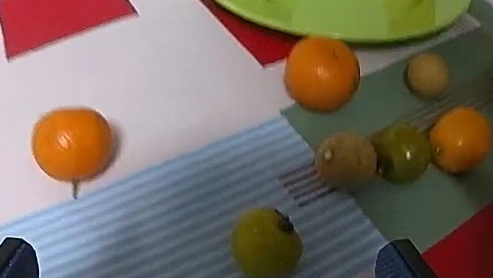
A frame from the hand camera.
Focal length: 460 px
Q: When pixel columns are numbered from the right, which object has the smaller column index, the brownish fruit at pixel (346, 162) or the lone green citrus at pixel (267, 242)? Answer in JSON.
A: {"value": "the brownish fruit"}
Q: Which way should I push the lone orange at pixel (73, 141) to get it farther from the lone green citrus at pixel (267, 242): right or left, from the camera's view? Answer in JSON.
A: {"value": "left"}
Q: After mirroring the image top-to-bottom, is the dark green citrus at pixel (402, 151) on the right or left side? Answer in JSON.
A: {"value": "right"}
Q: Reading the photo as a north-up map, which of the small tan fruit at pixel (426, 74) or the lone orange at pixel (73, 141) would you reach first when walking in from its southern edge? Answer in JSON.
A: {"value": "the lone orange"}
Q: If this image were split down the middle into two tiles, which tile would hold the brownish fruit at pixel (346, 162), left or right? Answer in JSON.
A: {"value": "right"}
